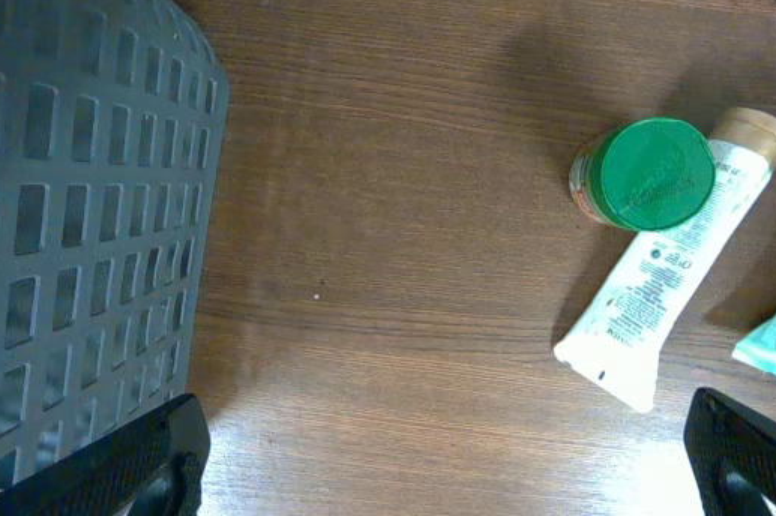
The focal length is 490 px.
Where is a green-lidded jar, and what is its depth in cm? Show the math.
Position in the image: (644, 170)
Endpoints: (626, 127), (659, 228)
Span in pixels = √((659 − 626)² + (228 − 127)²) = 106 px
Physical span ≈ 6.1 cm
Depth = focal length × physical span ÷ span in pixels = 490 × 6.1 ÷ 106 = 28.2 cm
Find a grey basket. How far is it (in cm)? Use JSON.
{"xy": [99, 83], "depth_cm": 20.2}
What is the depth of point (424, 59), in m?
0.353
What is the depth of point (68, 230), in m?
0.201
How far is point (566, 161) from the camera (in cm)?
35.9
